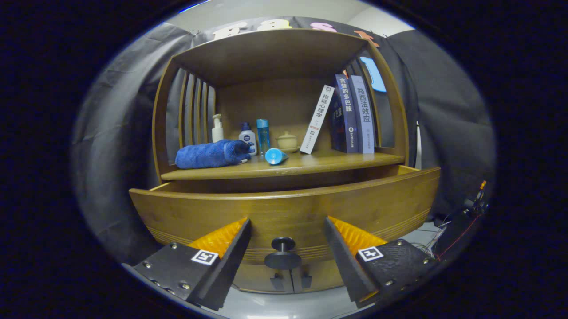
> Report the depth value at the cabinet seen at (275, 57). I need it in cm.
about 34.0 centimetres
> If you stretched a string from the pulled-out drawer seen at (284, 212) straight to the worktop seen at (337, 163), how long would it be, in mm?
about 150 millimetres
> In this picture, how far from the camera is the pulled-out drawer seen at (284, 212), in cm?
about 14.2 centimetres
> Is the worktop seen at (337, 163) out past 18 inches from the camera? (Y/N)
N
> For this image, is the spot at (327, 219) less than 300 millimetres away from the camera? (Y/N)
Y
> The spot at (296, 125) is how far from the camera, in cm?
about 55.4 centimetres
